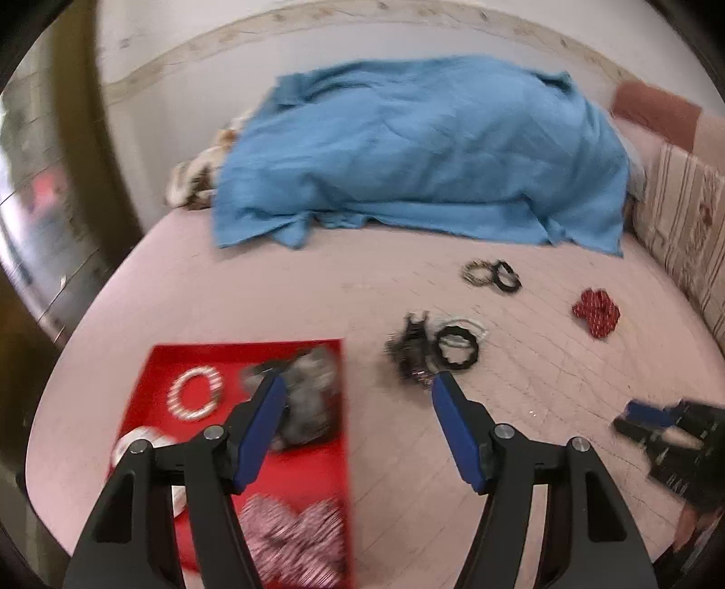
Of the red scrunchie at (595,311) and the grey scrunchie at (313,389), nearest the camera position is the grey scrunchie.
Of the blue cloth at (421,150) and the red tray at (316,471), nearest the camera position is the red tray.
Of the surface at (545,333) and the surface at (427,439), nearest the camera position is the surface at (427,439).
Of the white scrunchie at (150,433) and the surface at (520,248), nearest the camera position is the white scrunchie at (150,433).
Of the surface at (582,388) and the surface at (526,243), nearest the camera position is the surface at (582,388).
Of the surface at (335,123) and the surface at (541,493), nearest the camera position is the surface at (541,493).
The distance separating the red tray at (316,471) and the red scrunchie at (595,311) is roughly 407 millimetres.
